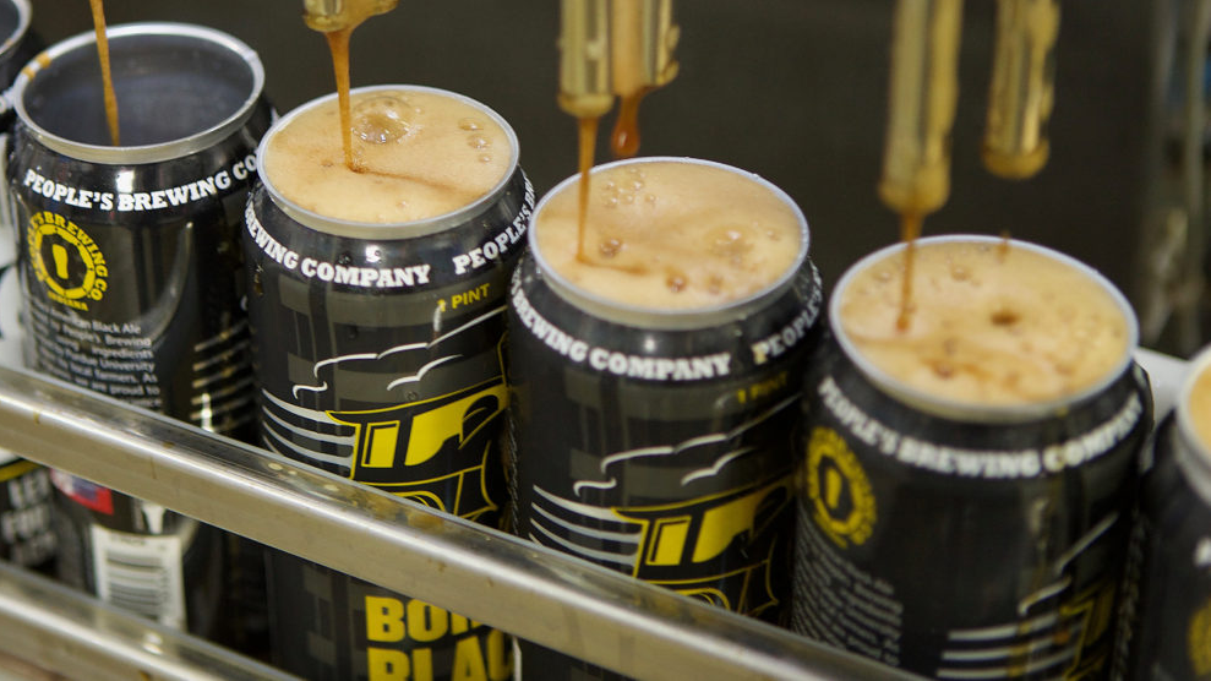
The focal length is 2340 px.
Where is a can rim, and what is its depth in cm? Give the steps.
Location: (960, 406)
Edge pixels: (829, 326), (1132, 350)
Span in the image = √((1132 − 829)² + (350 − 326)²) = 304 px
True span ≈ 5.8 cm
Depth = focal length × true span ÷ span in the image = 2340 × 5.8 ÷ 304 = 44.6 cm
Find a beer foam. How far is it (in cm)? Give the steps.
Location: (985, 321)
Edge pixels: (835, 306), (1132, 339)
Span in the image = √((1132 − 835)² + (339 − 306)²) = 299 px
True span ≈ 6.0 cm
Depth = focal length × true span ÷ span in the image = 2340 × 6.0 ÷ 299 = 47.0 cm
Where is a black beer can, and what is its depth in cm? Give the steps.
Location: (146, 290)
Edge pixels: (132, 25), (164, 621)
Span in the image = √((164 − 132)² + (621 − 25)²) = 597 px
True span ≈ 14.0 cm
Depth = focal length × true span ÷ span in the image = 2340 × 14.0 ÷ 597 = 54.9 cm
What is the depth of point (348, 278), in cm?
49.9
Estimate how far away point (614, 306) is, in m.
0.473
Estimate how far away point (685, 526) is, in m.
0.491
